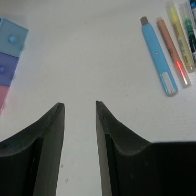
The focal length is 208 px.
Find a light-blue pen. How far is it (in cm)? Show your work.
Position in the image: (158, 63)
Endpoints: (141, 17), (173, 95)
Size in pixels = √((173 − 141)² + (95 − 17)²) = 84 px
Physical size ≈ 14.3 cm
Depth = focal length × physical size / size in pixels = 208 × 14.3 / 84 = 35.4 cm
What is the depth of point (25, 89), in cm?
48.2
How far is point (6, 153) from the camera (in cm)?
6.1
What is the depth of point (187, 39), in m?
0.313
